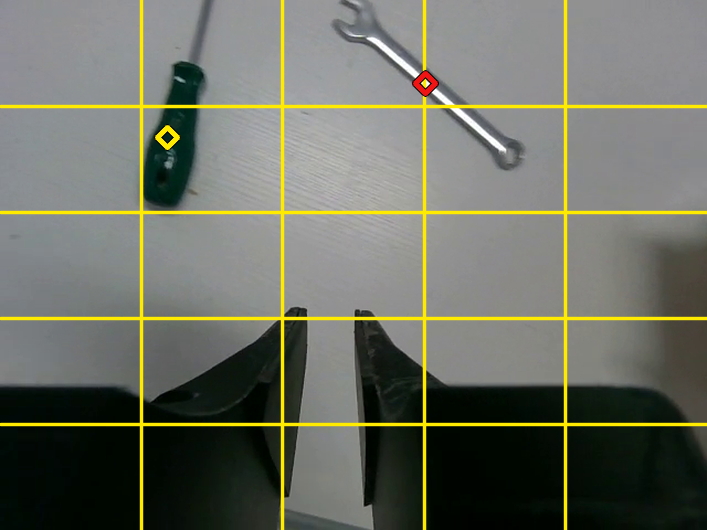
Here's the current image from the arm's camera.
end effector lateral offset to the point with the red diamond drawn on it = Right 6.7 centimetres
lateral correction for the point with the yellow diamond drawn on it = Left
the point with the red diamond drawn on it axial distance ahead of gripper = 24.6 centimetres
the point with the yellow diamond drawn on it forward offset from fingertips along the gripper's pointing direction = 16.3 centimetres
